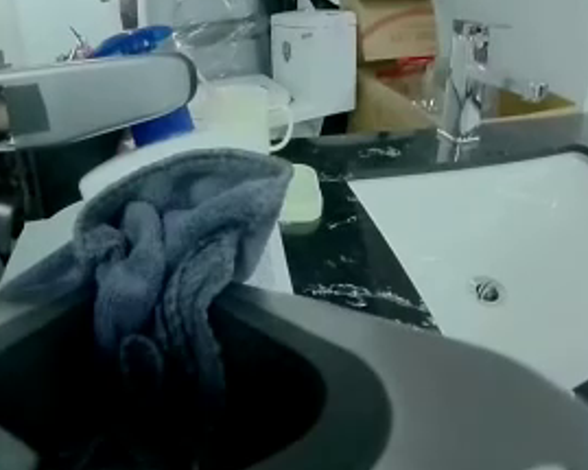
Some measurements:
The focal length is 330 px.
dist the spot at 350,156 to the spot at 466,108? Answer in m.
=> Around 0.185 m.
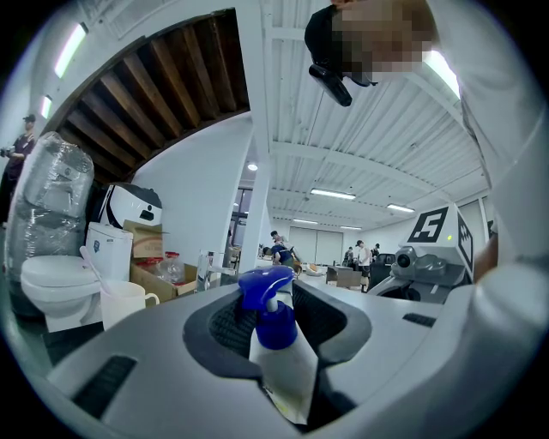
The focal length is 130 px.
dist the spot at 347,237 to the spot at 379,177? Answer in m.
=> Around 2.732 m.
